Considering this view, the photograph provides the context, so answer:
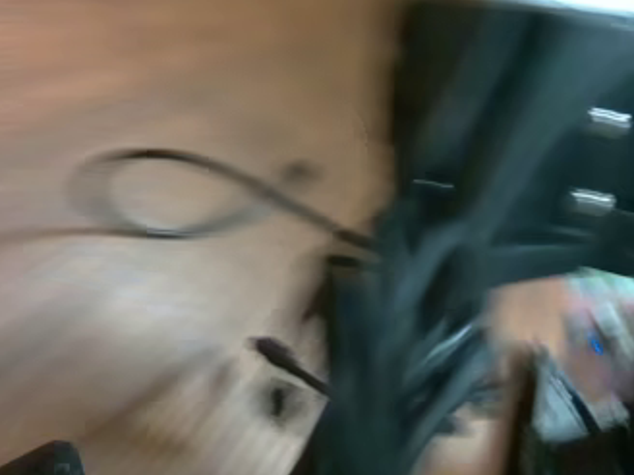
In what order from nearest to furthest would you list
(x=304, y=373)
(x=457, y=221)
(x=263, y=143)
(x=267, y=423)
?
(x=457, y=221), (x=267, y=423), (x=304, y=373), (x=263, y=143)

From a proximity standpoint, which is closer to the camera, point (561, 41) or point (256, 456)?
point (561, 41)

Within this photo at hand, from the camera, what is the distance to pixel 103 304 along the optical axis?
0.272 m

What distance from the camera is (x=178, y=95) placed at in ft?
1.204

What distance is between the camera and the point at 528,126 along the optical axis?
4.98 inches

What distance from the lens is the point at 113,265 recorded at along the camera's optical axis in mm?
284

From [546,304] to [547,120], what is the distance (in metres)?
0.572

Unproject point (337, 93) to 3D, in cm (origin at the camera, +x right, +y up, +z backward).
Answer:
(1.8, 11.5, -50.8)

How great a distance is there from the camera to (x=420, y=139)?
13.0cm

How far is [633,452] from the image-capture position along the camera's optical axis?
376mm

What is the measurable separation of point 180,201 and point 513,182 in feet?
0.761

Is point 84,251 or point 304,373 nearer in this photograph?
point 84,251

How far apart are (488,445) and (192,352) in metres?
0.255

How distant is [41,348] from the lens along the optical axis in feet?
0.803

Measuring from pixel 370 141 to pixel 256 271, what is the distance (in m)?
0.207

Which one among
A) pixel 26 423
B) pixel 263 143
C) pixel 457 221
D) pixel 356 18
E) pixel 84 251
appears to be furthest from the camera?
pixel 356 18

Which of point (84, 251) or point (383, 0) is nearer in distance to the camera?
point (84, 251)

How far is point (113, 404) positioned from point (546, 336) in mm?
481

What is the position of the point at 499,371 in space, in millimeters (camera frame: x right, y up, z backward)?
(153, -112, -506)

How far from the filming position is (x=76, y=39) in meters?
0.330

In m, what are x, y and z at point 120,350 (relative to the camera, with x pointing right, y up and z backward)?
(-0.079, -0.047, -0.267)

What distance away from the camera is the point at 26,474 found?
0.084 metres

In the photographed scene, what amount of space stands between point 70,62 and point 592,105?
26.2 centimetres
